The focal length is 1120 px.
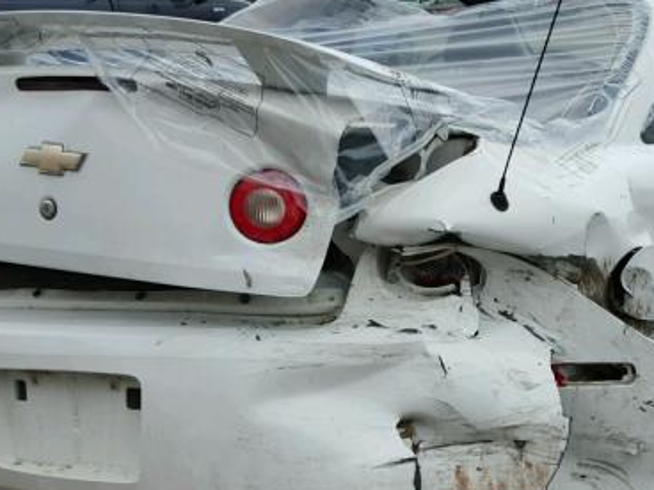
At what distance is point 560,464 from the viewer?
2.24 metres

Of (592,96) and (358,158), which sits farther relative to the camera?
(592,96)

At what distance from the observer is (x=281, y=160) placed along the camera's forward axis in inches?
86.4

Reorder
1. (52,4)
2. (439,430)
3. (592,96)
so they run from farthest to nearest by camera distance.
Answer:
(52,4)
(592,96)
(439,430)

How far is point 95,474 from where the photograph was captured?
2.31m

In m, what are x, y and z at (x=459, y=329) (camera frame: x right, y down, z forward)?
(0.25, 0.16, 2.14)

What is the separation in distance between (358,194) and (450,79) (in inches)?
33.8

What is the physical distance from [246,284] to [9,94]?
725 mm

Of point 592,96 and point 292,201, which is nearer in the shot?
point 292,201

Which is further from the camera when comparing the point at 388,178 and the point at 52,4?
the point at 52,4

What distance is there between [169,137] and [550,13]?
1.29m

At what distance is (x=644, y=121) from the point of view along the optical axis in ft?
8.68

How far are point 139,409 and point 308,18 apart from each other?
1650mm

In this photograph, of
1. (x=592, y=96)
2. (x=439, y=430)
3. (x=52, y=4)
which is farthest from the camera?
(x=52, y=4)

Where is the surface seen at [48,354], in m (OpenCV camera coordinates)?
(-0.55, 0.22, 2.28)

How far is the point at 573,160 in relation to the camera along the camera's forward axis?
94.5 inches

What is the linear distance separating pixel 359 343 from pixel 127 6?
13069 millimetres

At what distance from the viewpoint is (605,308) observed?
226cm

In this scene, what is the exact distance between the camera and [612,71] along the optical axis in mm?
2753

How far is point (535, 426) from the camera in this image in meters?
2.10

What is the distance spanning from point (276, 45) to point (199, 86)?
0.65 feet

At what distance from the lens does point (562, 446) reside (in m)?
2.11

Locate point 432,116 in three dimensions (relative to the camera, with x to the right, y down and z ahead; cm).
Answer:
(21, -26, 227)
